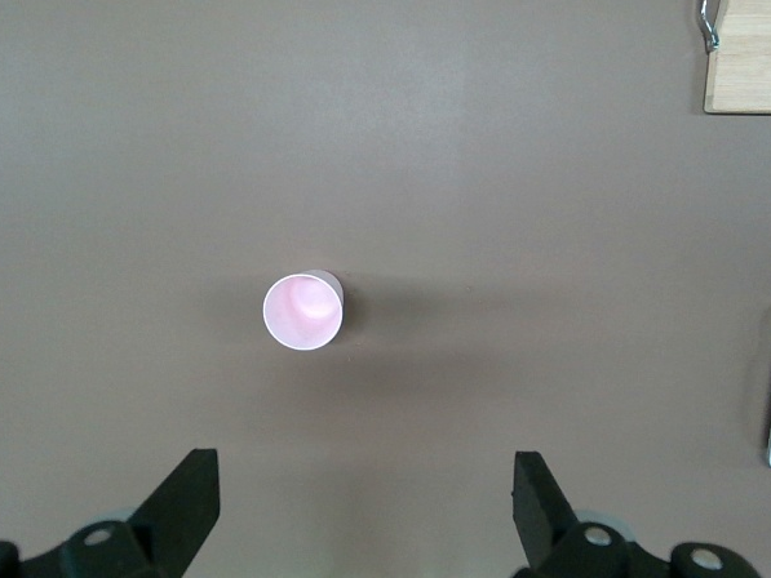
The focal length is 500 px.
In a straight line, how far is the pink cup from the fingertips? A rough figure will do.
My estimate: 16in.

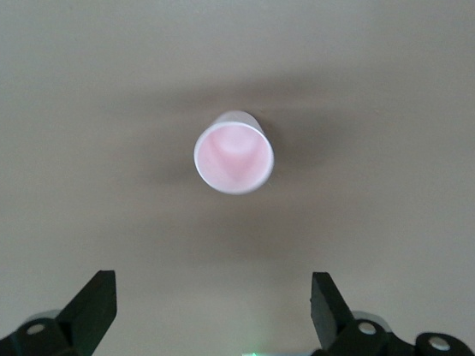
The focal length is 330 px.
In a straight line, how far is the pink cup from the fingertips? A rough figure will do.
My estimate: 10in.

